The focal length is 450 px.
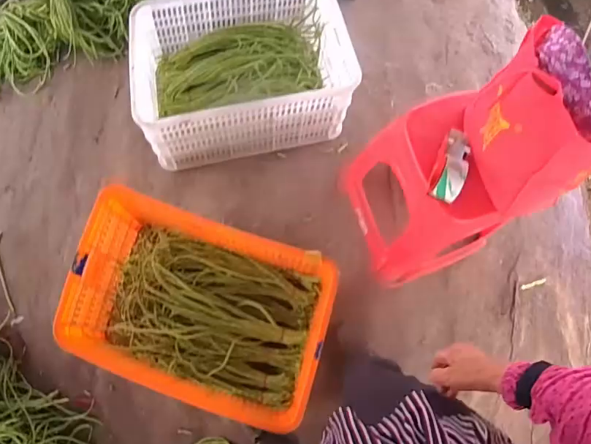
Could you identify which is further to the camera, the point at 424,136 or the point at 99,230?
the point at 99,230

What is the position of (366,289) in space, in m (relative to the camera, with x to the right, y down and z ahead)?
(0.202, 0.198, 1.290)

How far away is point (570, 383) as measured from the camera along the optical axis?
377 mm

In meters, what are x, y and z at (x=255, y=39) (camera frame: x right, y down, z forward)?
(-0.135, -0.553, 1.303)

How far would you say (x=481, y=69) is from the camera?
5.003 feet

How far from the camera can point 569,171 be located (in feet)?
2.238

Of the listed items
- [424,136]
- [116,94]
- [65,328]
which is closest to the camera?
[424,136]

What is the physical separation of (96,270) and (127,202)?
0.193 meters

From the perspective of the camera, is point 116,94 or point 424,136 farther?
point 116,94

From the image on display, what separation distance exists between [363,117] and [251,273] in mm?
625

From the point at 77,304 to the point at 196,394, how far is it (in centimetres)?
35.8

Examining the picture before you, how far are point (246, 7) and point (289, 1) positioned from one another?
138mm

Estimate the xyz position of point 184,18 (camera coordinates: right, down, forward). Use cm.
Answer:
(-36.2, -61.2, 126.3)

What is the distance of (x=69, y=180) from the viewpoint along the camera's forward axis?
1.376m

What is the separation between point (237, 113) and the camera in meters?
1.171

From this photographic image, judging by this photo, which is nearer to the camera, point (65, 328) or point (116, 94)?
point (65, 328)

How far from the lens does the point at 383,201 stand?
4.473 ft

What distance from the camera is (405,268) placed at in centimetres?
118.0

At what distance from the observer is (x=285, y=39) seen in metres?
1.352

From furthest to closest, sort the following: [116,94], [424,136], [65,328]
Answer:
[116,94], [65,328], [424,136]

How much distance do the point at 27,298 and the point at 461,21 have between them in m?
1.883

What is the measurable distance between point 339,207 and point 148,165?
2.030 ft

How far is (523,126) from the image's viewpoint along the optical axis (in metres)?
0.702
